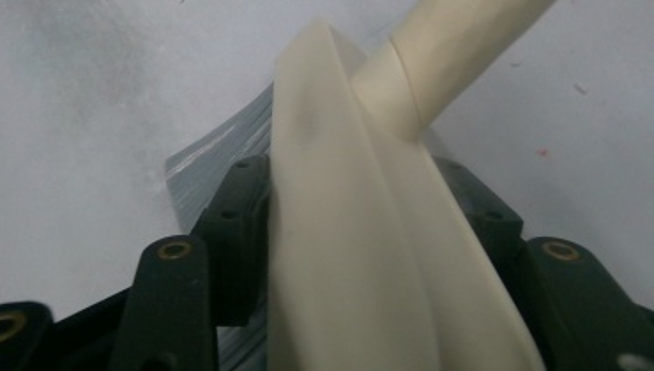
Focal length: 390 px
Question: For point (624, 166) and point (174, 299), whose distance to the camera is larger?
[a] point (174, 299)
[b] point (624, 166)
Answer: [b] point (624, 166)

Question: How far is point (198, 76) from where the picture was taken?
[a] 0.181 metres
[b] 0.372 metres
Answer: [a] 0.181 metres

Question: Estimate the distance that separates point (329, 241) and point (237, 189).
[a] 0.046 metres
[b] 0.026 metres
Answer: [b] 0.026 metres

